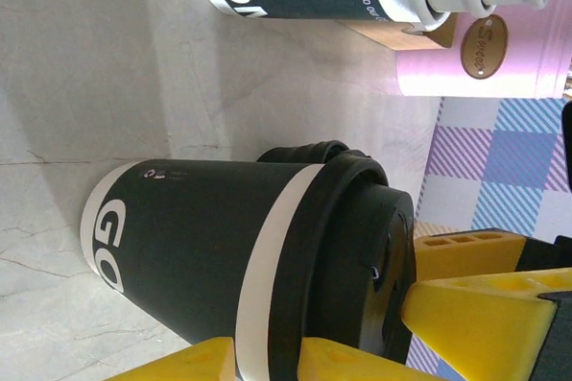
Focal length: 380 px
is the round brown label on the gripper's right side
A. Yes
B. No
A
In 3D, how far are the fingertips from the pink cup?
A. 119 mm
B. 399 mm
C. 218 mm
B
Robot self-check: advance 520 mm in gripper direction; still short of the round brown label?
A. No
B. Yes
A
